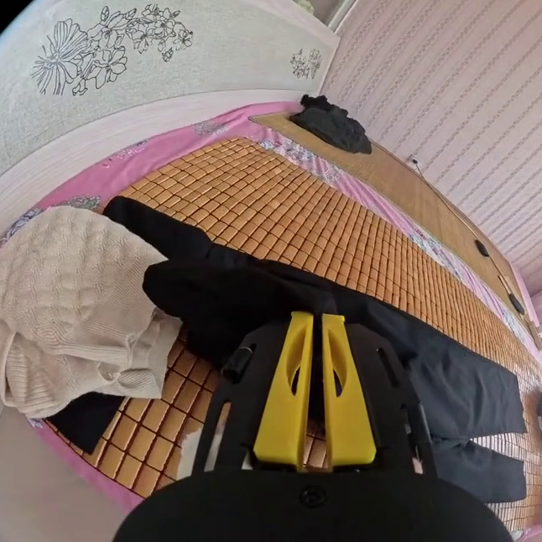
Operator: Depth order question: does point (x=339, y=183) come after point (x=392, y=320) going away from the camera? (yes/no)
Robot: yes
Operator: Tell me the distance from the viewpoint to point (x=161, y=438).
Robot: 242 mm
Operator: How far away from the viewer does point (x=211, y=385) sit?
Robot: 305 mm
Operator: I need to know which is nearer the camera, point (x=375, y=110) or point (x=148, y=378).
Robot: point (x=148, y=378)
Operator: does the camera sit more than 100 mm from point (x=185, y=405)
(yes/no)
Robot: yes
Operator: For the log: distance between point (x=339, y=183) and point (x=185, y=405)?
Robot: 841 mm
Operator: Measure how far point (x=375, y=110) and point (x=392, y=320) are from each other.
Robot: 1687 mm
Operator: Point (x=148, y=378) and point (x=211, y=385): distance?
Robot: 88 mm
